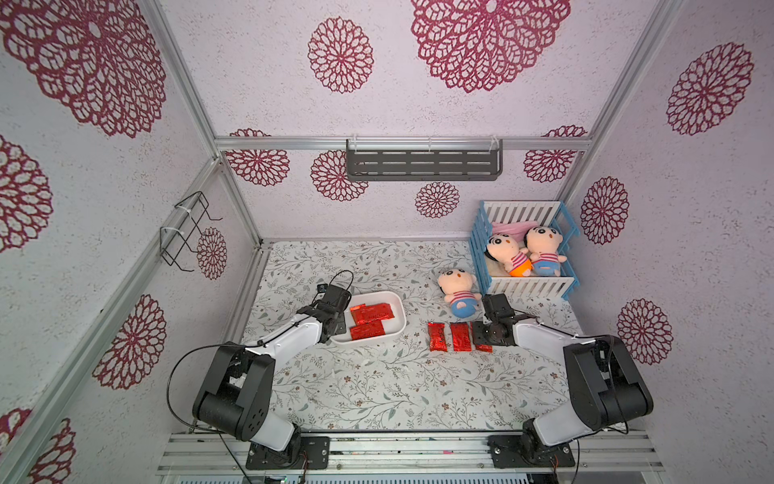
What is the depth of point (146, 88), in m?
0.705
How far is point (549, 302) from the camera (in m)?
1.051
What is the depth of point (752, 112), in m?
0.560
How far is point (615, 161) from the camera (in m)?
0.885
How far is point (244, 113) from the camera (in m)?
0.894
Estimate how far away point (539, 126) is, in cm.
93.9
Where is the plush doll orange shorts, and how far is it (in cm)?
(504, 249), 103.0 cm
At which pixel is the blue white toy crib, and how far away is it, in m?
(550, 212), 1.104 m
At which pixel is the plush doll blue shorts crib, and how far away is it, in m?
(543, 243), 1.020 m
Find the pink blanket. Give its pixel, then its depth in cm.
(517, 230), 111.7 cm
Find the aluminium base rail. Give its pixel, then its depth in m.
(189, 453), 0.765 m
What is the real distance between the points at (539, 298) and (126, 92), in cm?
126.9
